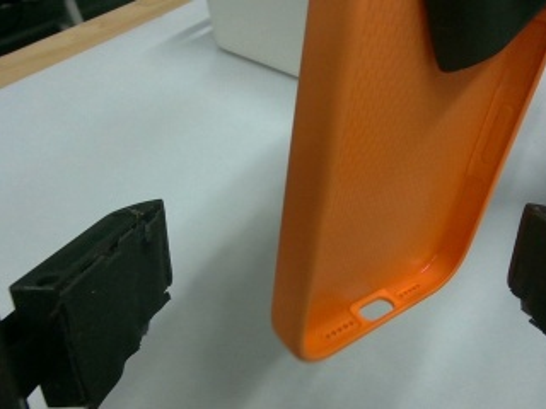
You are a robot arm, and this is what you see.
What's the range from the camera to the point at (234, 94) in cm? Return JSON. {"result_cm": 34.3}
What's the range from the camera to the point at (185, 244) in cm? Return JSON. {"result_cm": 24.1}
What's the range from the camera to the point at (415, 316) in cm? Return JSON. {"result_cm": 20.5}
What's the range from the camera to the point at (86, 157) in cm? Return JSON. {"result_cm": 29.4}
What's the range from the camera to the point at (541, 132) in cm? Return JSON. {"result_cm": 30.2}
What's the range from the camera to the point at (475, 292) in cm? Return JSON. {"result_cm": 21.2}
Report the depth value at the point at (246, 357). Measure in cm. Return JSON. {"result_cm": 19.5}
